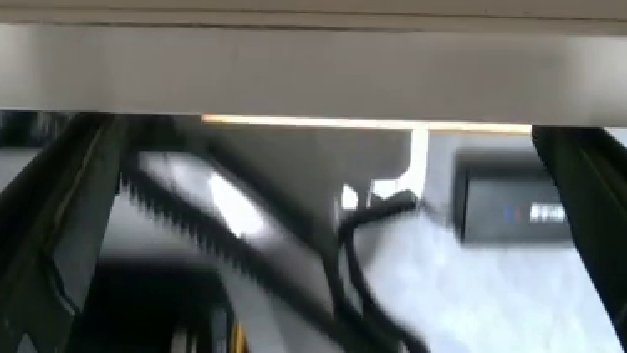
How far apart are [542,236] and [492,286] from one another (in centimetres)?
10.3

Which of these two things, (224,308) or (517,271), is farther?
(517,271)

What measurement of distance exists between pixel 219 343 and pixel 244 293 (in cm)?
6.7

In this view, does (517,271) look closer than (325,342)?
No

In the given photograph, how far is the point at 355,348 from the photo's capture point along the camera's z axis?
511 mm

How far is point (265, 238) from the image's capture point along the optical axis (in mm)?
467

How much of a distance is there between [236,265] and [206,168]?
0.09 meters

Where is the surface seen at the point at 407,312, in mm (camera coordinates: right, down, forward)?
(132, 193, 801)

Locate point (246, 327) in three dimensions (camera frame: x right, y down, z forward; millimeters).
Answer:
(-60, 133, 491)

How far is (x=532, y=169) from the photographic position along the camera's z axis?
69.0cm

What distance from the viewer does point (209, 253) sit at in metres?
0.46

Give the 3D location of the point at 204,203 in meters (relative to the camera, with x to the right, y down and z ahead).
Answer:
(-0.091, 0.022, 0.451)

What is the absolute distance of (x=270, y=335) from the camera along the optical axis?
0.50 metres

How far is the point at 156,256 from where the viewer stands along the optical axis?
1.569 ft

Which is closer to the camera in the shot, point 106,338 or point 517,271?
point 106,338

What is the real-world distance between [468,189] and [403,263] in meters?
0.14

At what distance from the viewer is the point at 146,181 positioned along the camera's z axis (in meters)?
0.43

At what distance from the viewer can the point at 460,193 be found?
715 millimetres

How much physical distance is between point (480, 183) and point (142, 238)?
433mm

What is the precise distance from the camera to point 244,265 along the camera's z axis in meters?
0.46

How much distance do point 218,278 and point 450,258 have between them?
1.281ft
